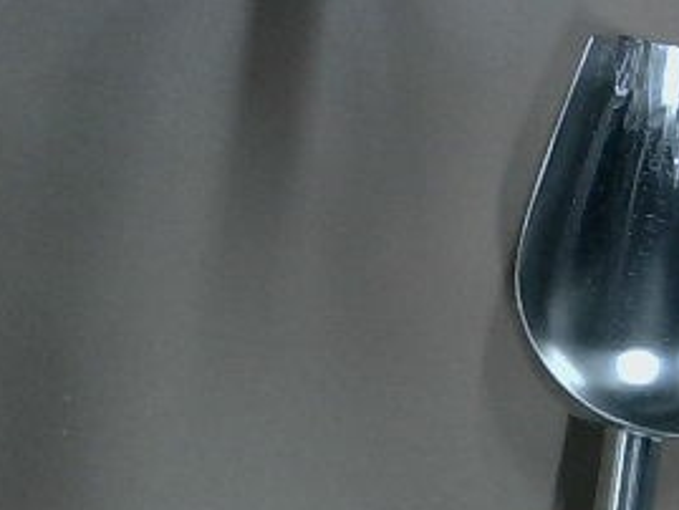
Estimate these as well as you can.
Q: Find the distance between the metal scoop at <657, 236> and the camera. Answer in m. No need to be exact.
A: 0.40 m
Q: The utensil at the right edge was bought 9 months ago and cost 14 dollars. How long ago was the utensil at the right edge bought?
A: It was bought 9 months ago.
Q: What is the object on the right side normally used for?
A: It is normally used for scooping up loose things such as ice, flour or grain.
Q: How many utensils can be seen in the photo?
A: There is one utensil in the photo.
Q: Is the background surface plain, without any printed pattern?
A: Yes, the background surface is plain.
